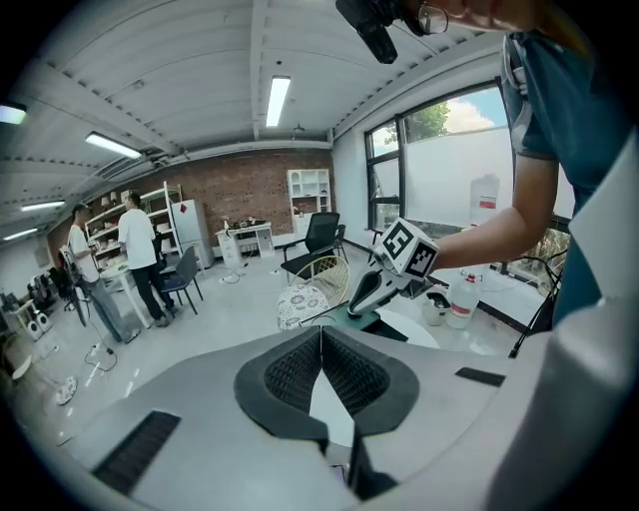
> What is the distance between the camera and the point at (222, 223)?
133.9 in
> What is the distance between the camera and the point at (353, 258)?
122.6 in
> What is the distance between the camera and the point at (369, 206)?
135.8 in
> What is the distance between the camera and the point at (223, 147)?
101.3 in
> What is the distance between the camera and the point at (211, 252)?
130.8 in
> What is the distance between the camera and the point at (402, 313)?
58.7 in
